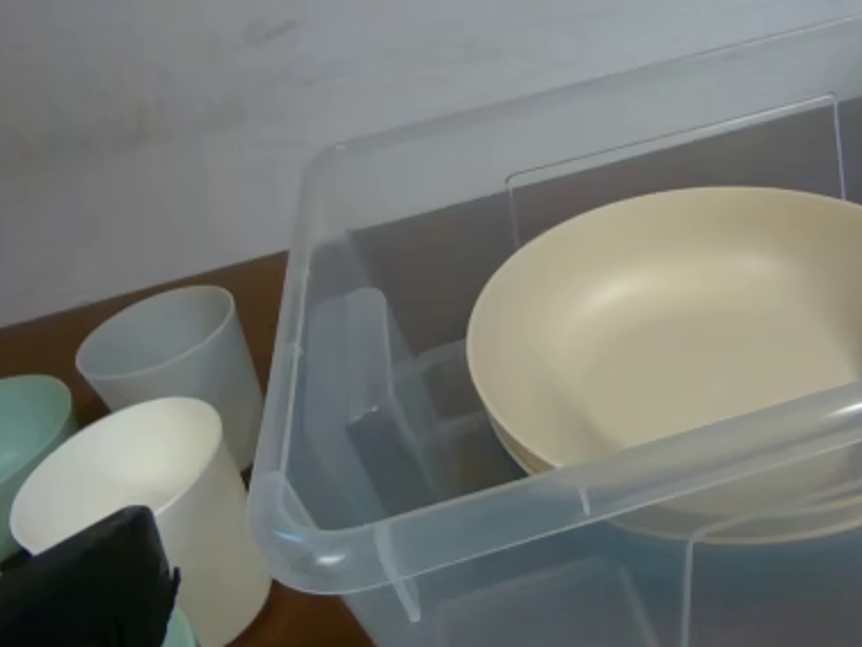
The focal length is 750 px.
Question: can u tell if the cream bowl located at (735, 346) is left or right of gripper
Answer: right

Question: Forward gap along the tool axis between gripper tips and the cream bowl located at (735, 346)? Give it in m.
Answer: approximately 0.234 m

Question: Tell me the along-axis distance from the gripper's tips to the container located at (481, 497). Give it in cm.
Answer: approximately 5.6 cm

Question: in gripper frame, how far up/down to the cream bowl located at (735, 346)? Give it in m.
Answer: 0.112 m down

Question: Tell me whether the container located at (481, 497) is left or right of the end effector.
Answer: left

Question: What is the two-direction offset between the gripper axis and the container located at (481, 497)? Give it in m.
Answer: 0.010 m left and 0.043 m down

